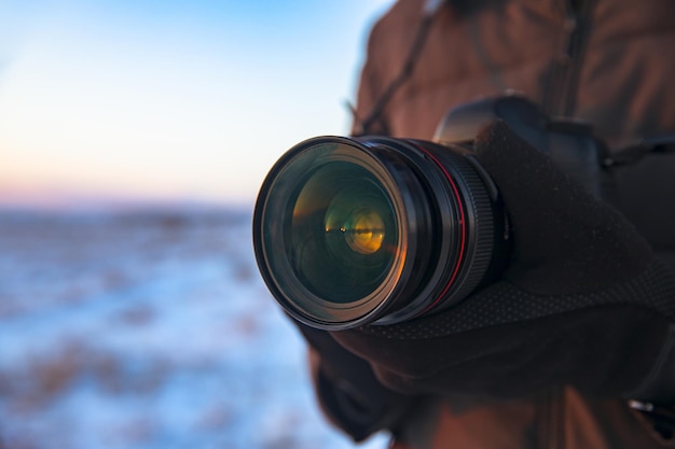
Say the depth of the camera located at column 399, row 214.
378 mm
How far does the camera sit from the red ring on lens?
404 mm
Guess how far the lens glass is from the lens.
416 mm
